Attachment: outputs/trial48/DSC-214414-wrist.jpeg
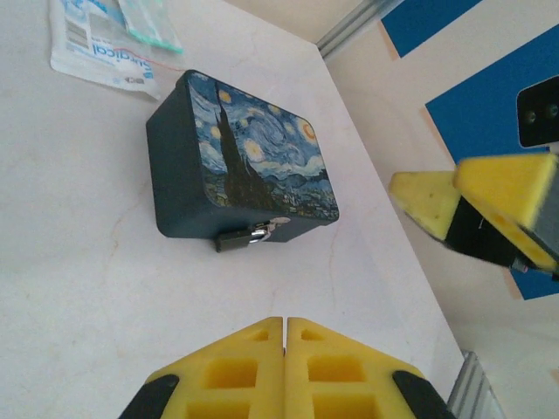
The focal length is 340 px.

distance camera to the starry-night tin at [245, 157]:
12 inches
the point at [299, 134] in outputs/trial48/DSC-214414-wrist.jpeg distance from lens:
15 inches
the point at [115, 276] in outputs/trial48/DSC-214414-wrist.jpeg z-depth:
10 inches
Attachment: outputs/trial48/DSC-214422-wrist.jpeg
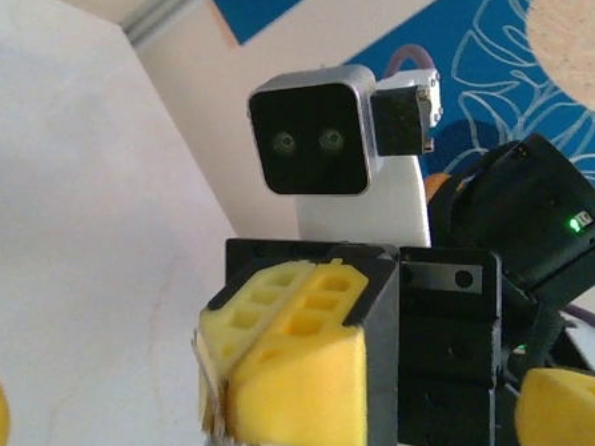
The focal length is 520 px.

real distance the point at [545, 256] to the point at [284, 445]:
6 inches
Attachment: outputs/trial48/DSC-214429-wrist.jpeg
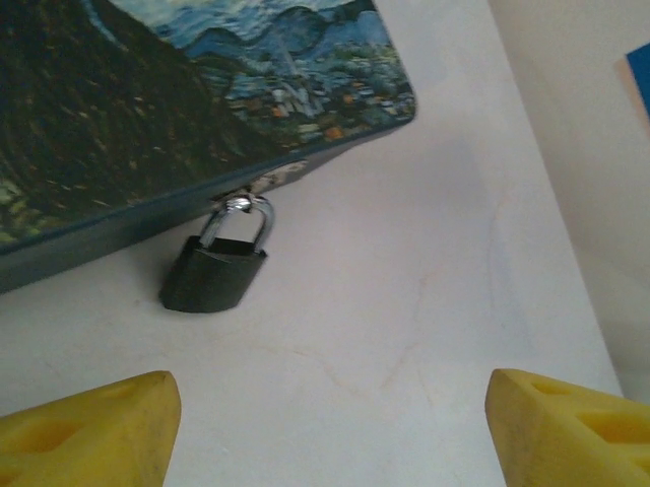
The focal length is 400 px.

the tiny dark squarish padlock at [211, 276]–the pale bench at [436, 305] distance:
7 inches
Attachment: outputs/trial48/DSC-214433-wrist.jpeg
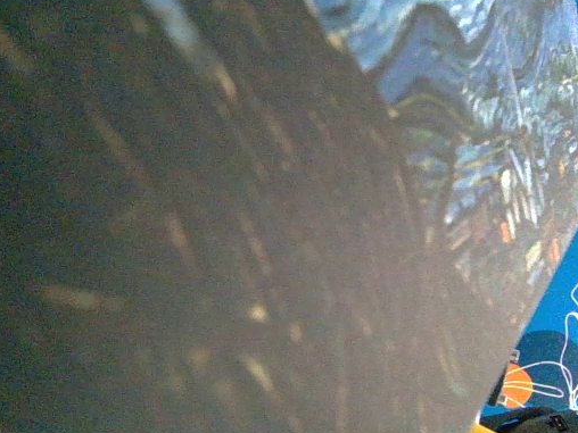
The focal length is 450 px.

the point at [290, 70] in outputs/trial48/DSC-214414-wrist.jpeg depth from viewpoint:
24 inches
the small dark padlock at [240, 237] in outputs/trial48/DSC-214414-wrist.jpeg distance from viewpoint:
12 inches
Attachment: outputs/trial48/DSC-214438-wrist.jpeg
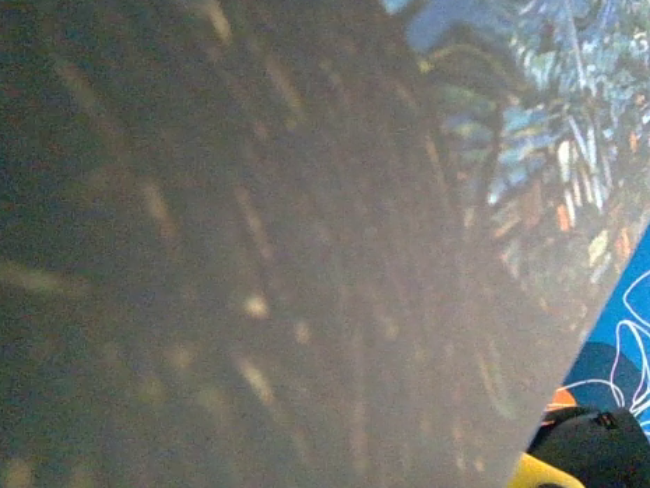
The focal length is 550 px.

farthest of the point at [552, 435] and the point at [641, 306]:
the point at [641, 306]
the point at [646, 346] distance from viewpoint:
25 inches
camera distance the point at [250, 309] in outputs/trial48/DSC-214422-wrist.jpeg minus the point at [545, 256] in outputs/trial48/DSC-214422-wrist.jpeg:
-3 inches
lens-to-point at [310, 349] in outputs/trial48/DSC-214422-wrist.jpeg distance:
5 inches
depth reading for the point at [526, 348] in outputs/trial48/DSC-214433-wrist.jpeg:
24 inches
